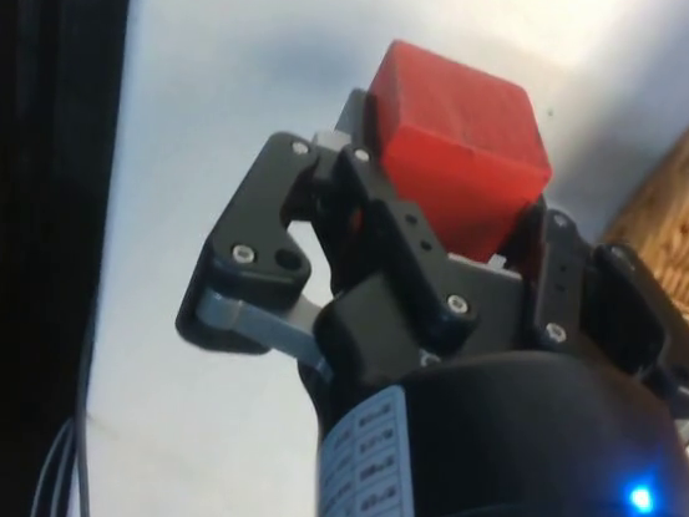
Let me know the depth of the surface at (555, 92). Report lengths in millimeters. 330 millimeters.
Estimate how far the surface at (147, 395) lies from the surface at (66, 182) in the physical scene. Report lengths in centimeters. They're about 89.7 centimeters apart.
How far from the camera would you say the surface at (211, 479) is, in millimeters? Around 545 millimeters.
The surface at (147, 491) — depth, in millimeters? 558 millimeters or so.
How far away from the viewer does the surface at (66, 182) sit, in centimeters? The surface at (66, 182) sits about 128.1 centimeters away.
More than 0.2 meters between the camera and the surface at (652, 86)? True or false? true
